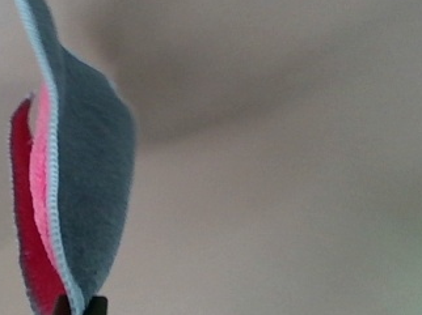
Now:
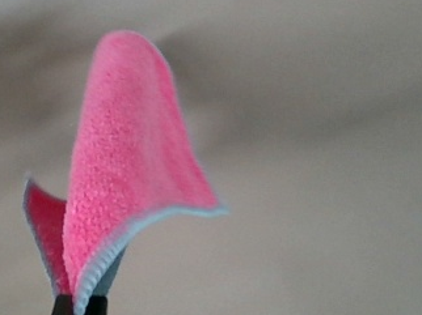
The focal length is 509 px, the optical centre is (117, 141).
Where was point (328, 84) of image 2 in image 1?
[181, 159]
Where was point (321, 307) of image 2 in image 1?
out of view
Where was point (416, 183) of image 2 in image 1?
[279, 247]
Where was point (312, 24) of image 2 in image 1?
[157, 100]
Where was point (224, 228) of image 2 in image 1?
hidden
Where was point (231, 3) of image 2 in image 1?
hidden
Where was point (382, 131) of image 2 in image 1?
[240, 200]
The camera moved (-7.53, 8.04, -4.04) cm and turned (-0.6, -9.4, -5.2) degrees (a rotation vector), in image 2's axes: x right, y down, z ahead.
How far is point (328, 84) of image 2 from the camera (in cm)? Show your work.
Same point in image 1: (181, 159)
Lens distortion: small
With the camera's turn undone = (181, 159) rotated by (0.6, 9.4, 5.2) degrees = (267, 164)
Parallax in y = 164 − 84 = 80 px
Pixels from centre = 164 − 141 = 23 px
Depth = (focal length × move down − pixels from centre × move ahead) / parallax = (509 × 8.04 − 23 × (-4.04)) / 80 = (4092.36 − (-92.92)) / 80 = 4185.28 / 80 = 52.3 cm
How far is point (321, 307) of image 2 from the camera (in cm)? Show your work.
Same point in image 1: out of view, so can't triangulate
Depth ≈ 59.6 cm
